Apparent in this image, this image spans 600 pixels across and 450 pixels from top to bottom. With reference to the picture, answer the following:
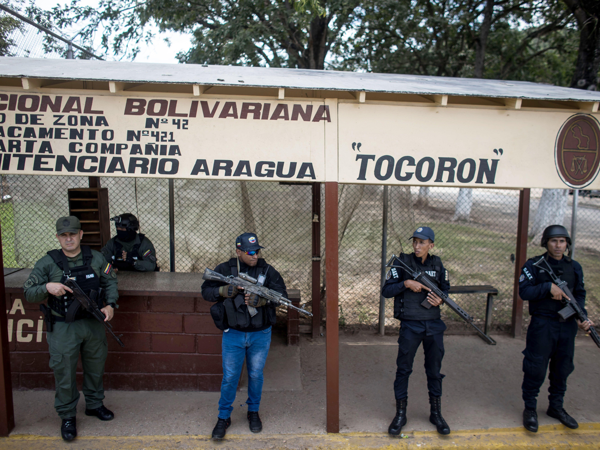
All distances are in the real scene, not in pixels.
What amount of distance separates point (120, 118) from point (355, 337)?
4327 mm

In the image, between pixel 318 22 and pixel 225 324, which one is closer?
pixel 225 324

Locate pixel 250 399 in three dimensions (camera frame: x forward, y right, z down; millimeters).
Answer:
(3879, -458, 1612)

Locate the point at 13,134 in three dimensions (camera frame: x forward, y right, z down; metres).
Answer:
(3.51, -2.35, -0.74)

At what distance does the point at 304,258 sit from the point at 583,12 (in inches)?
274

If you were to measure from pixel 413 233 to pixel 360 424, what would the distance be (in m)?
1.88

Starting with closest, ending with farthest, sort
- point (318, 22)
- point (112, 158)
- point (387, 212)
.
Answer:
point (112, 158), point (387, 212), point (318, 22)

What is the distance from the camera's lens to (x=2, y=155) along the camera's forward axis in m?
3.51

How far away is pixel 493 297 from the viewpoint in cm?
658

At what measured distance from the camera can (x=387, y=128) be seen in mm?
3639

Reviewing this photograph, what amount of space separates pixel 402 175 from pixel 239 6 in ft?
26.9

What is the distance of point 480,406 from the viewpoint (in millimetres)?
4324

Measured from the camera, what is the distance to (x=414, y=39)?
36.3ft

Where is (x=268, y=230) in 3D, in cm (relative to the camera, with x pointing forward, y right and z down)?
(600, -45, 7)

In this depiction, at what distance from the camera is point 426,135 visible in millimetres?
3658

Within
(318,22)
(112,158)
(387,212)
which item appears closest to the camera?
(112,158)

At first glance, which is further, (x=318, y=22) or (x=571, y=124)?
(x=318, y=22)

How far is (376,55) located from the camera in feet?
36.9

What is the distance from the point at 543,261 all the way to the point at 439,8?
9.23 metres

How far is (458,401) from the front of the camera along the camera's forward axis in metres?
4.43

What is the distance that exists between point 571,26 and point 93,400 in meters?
12.3

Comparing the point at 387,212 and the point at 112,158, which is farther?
the point at 387,212

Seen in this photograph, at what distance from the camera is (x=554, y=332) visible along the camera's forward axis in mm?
3821
